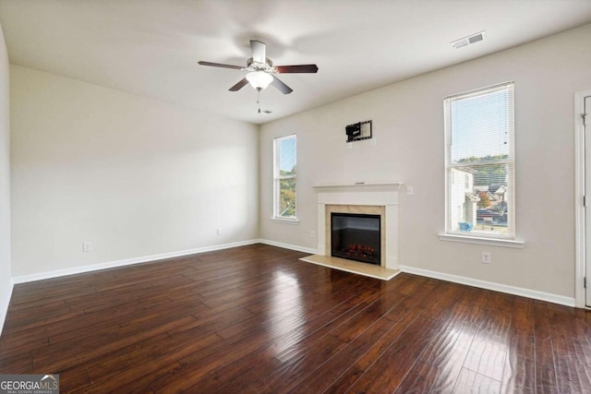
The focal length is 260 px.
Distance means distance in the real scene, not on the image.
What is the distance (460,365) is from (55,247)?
15.9 ft

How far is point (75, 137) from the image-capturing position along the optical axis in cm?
372

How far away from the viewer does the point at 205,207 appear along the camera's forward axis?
5.18 meters

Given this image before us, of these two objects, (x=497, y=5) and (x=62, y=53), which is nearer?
(x=497, y=5)

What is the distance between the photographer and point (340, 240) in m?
4.70

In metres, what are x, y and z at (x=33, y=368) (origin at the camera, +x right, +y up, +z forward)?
(-1.74, -1.14, 1.70)

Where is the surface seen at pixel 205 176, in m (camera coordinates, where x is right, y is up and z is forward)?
(-1.82, 0.41, 5.17)

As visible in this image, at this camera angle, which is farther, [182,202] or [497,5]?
[182,202]

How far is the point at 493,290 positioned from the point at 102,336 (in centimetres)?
401

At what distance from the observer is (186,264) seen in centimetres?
424

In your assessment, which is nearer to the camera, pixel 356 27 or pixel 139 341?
pixel 139 341

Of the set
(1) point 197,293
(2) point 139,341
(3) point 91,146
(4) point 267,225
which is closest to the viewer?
(2) point 139,341

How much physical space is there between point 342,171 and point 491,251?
2.41 m

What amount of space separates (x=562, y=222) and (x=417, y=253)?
60.0 inches

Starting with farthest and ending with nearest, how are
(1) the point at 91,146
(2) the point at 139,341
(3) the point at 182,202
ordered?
(3) the point at 182,202
(1) the point at 91,146
(2) the point at 139,341

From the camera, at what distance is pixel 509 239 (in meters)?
2.93

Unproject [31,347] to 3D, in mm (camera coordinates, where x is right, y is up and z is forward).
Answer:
(-1999, -1141, 1935)

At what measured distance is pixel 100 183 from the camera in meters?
3.93

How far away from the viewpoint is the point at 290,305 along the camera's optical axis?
263 centimetres

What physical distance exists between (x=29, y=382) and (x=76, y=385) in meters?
0.34

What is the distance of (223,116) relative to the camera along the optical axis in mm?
5426

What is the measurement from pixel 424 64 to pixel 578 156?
188 centimetres

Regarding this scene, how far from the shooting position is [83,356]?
1820 millimetres
